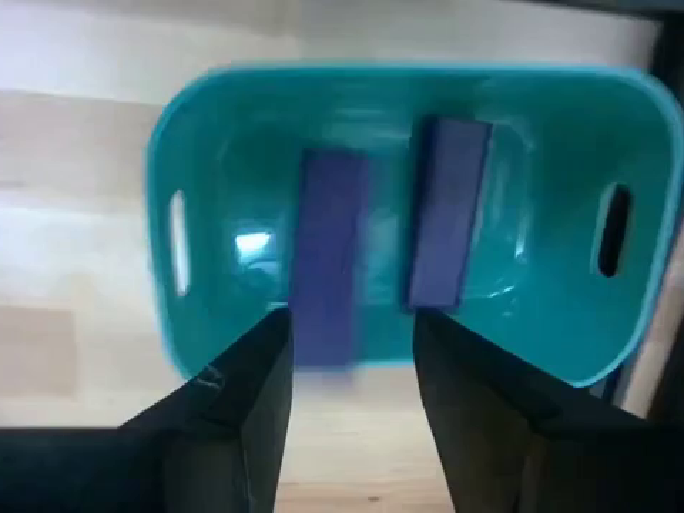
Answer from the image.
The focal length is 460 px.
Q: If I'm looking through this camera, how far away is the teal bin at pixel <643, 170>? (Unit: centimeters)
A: The depth is 15.3 cm.
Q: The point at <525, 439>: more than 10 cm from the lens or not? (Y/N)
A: N
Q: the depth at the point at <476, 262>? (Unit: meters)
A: Roughly 0.203 m.
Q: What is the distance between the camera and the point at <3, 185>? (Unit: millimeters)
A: It's about 174 mm away.
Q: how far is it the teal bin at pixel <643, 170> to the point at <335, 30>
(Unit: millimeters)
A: It's about 116 mm.
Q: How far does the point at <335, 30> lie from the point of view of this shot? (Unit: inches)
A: It's 6.8 in away.
